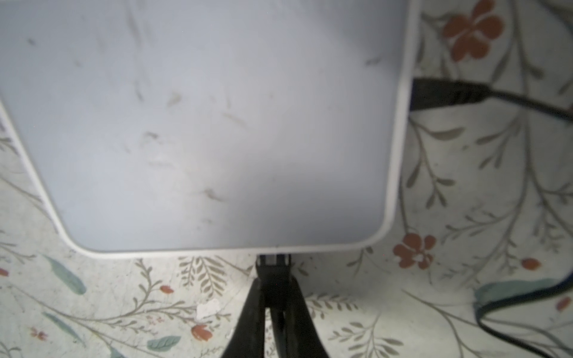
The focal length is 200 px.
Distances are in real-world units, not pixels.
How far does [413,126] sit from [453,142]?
16mm

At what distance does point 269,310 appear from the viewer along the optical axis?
0.072 m

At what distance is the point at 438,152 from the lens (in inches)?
2.82

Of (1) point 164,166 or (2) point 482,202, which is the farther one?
(2) point 482,202

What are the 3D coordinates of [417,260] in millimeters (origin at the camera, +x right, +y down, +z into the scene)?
(62, 35, 88)

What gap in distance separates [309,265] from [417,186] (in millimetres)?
54

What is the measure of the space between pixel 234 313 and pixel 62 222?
0.269 ft

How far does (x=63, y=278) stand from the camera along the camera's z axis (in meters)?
0.102

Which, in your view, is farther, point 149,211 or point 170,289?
point 170,289

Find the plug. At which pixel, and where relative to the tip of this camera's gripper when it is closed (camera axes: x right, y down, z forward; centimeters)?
[449,94], offset (5.5, -7.4, -3.2)

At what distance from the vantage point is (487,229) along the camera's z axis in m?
0.081

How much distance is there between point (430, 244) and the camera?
3.33 inches

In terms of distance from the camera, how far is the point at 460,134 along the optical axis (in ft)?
0.227

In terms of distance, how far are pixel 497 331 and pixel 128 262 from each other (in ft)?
0.602

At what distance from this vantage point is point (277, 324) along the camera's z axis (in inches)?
3.29

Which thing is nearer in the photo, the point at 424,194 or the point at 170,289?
the point at 424,194

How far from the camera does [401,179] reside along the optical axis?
0.076 meters

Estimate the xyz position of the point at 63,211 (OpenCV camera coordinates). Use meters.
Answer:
(-0.066, 0.011, 0.062)
